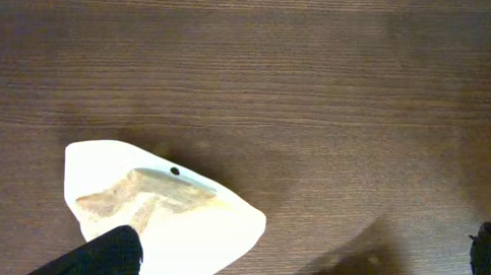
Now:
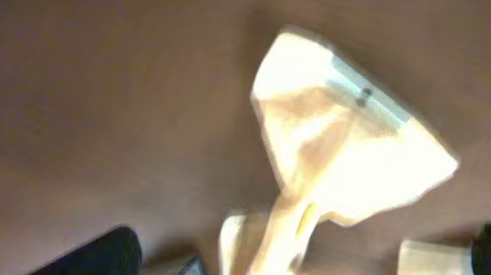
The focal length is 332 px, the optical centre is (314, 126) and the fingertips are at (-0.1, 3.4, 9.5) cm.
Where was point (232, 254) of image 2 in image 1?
out of view
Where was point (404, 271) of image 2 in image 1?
out of view
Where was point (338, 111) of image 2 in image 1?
[144, 197]
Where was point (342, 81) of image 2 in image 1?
[148, 167]
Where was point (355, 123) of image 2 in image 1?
[161, 204]
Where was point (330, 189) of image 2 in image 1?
[158, 264]
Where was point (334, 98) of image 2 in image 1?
[142, 186]
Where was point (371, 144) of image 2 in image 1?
[183, 217]
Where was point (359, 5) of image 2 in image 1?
[160, 89]
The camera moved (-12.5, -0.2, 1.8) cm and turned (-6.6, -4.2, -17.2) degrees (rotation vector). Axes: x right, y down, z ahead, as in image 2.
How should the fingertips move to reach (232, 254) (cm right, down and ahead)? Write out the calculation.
Match in image 1: out of view, so can't triangulate
Depth by eye ≈ 20.6 cm
Right of the camera = (x − centre x) × depth ÷ focal length = (232 − 314) × 20.6 ÷ 332 = -5.1 cm
Down from the camera = (y − centre y) × depth ÷ focal length = (254 − 126) × 20.6 ÷ 332 = 7.9 cm
Offset = (right, down, depth) − fingertips = (-5.1, 7.9, 20.6) − (-0.1, 3.4, 9.5) = (-5.0, 4.5, 11.1) cm
Between the fingers? no
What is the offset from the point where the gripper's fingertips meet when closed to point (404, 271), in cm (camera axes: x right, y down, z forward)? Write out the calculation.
Match in image 1: out of view, so can't triangulate
Depth by eye ≈ 24.7 cm
Right of the camera = (x − centre x) × depth ÷ focal length = (404 − 314) × 24.7 ÷ 332 = 6.7 cm
Down from the camera = (y − centre y) × depth ÷ focal length = (271 − 126) × 24.7 ÷ 332 = 10.8 cm
Offset = (right, down, depth) − fingertips = (6.7, 10.8, 24.7) − (-0.1, 3.4, 9.5) = (6.8, 7.4, 15.2) cm
Between the fingers? no
